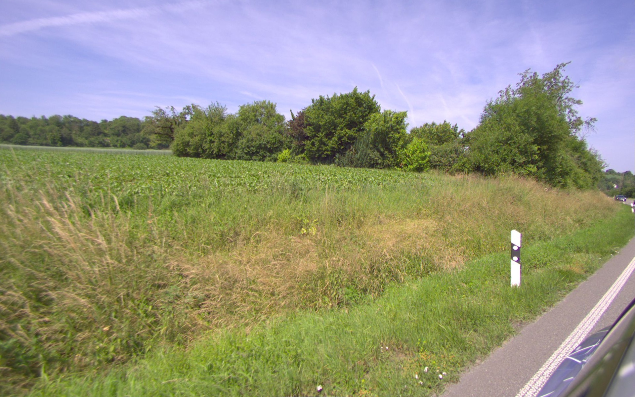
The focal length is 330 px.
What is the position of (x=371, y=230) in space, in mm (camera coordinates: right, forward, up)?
(1519, 8524, -885)

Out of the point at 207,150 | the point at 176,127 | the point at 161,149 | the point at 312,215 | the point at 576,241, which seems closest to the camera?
the point at 312,215

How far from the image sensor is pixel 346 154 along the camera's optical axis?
29.7m

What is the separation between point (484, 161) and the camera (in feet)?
77.8

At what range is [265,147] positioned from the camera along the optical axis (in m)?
34.3

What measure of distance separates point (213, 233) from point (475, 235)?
21.3 ft

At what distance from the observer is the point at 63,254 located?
11.2 feet

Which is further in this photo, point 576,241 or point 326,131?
point 326,131

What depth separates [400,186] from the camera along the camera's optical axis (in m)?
12.1

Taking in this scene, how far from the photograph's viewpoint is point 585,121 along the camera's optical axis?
1341 inches

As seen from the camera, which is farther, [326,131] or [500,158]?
[326,131]

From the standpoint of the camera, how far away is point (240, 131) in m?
36.8

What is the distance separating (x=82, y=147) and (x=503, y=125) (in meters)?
62.0

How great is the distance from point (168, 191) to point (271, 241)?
9.98 ft

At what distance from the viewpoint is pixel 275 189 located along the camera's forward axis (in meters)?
7.88

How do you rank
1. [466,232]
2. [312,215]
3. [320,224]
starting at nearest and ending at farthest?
1. [320,224]
2. [312,215]
3. [466,232]

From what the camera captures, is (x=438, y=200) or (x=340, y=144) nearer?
(x=438, y=200)

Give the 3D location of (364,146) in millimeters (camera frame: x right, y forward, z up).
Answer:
(4481, 28713, 4037)

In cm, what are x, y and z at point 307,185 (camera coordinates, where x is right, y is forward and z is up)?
(-17, 1047, 28)

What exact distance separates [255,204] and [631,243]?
39.4 ft

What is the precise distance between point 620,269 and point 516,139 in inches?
740

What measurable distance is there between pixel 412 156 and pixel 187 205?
22.3 metres

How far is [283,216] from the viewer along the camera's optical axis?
6.93 metres
